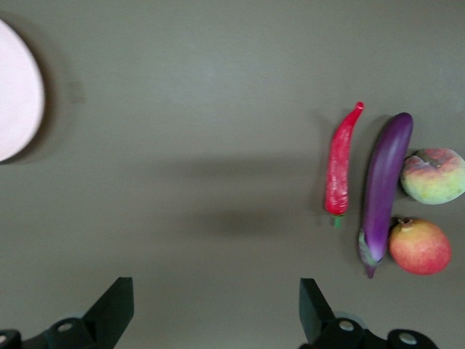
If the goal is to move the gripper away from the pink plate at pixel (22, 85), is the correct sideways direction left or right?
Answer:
right
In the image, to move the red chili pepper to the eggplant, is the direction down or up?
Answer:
up
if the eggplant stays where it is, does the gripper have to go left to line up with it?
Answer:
no
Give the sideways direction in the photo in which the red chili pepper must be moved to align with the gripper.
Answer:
left
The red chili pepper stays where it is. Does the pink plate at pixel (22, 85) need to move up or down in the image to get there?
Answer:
down
